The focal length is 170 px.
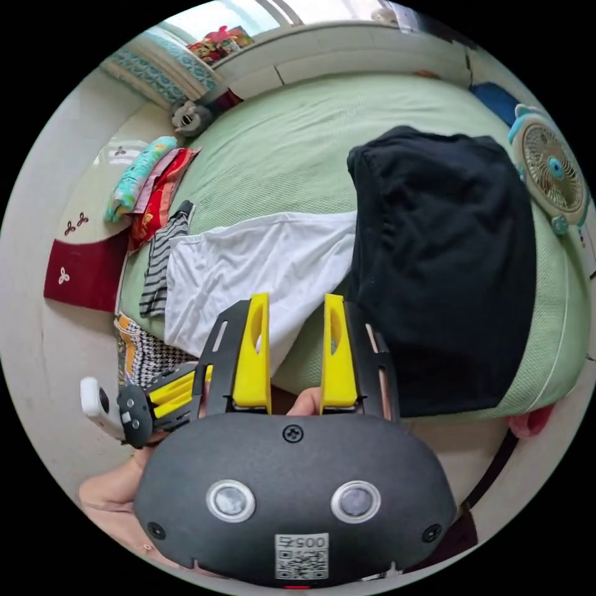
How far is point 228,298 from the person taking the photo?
0.35 metres

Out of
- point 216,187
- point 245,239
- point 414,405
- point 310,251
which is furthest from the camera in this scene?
point 216,187

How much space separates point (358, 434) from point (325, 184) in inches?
15.12

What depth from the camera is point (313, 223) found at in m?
0.29

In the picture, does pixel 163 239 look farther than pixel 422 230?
Yes

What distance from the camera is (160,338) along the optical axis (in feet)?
1.67

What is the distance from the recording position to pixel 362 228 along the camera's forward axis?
0.522ft

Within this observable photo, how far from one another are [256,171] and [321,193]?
234mm

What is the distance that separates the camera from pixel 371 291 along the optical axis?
0.14 metres

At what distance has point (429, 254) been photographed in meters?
0.12

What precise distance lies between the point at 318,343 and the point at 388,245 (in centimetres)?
17.5

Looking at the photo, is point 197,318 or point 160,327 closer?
point 197,318

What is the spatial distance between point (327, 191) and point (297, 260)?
0.15 m

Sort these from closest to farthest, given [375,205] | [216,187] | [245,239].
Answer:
1. [375,205]
2. [245,239]
3. [216,187]

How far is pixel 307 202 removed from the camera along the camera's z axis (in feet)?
1.02

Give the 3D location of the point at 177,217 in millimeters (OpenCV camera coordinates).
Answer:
(-402, -278, 449)

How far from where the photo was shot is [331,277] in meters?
0.26

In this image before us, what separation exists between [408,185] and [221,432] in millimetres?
224

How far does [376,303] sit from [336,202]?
238 millimetres

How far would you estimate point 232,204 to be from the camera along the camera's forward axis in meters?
0.39

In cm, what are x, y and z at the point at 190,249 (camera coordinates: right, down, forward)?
(-30.5, -14.8, 41.7)

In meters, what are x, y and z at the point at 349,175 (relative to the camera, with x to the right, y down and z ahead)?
(0.099, -0.254, 0.286)

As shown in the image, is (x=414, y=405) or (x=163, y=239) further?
(x=163, y=239)
